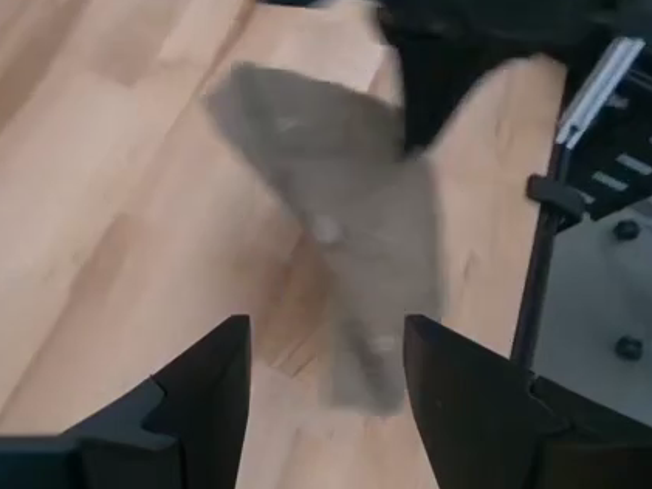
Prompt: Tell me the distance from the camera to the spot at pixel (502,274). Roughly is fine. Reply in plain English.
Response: Looks like 18 inches.

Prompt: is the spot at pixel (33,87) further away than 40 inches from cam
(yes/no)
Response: no

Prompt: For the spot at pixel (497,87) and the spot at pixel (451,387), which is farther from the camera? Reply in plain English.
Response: The spot at pixel (497,87) is the more distant one.

